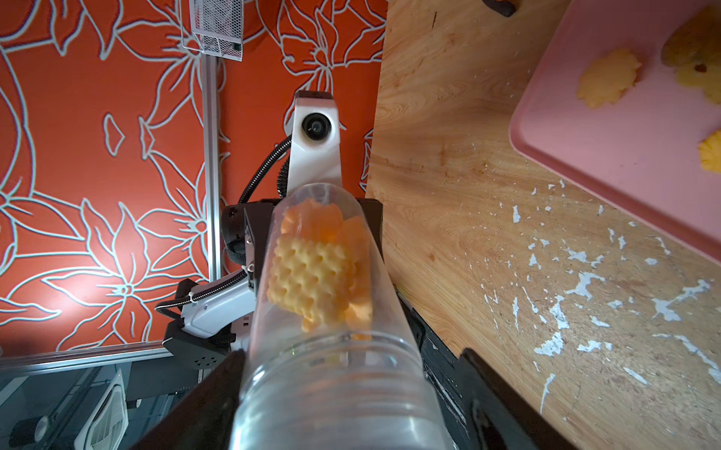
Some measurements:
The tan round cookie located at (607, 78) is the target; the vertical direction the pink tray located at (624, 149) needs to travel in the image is up.
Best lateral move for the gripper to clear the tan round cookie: left.
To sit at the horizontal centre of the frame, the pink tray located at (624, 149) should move left.
